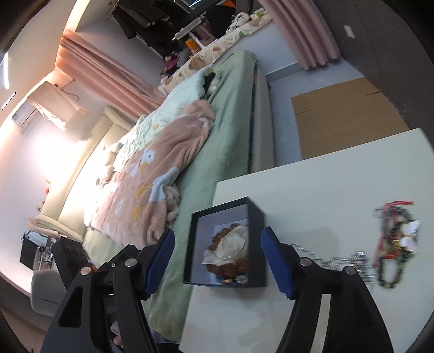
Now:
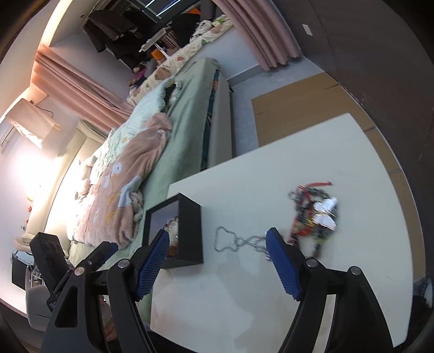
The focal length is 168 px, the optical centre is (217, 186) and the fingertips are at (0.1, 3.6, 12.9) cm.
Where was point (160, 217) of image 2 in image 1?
[210, 222]
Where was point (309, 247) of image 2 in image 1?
[391, 272]
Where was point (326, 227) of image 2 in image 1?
[409, 251]
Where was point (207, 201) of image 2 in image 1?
[274, 208]
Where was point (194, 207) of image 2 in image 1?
[259, 215]
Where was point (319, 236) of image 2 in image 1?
[403, 261]
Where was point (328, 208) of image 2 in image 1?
[413, 231]
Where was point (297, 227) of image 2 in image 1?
[384, 250]
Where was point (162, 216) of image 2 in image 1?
[212, 221]
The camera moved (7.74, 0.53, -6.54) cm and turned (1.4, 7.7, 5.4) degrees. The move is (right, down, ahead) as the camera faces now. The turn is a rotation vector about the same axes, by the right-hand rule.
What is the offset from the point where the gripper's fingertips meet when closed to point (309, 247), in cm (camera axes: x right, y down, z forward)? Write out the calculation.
In image 1: (391, 272)
Lens distortion: too large to triangulate
Depth by eye ≈ 17.5 cm
Right of the camera ≈ 11.6 cm
Down from the camera ≈ 7.6 cm
From the fingertips = (right, down, depth) - fingertips = (11.6, 7.6, 17.5) - (0.1, 3.6, 12.9) = (11.5, 4.0, 4.6) cm
Between the fingers? no
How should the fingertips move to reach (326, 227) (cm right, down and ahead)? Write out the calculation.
In image 1: (409, 251)
Lens distortion: too large to triangulate
Depth by eye ≈ 16.5 cm
Right of the camera ≈ 13.2 cm
Down from the camera ≈ 5.0 cm
From the fingertips = (right, down, depth) - fingertips = (13.2, 5.0, 16.5) - (0.1, 3.6, 12.9) = (13.1, 1.4, 3.6) cm
Between the fingers? no
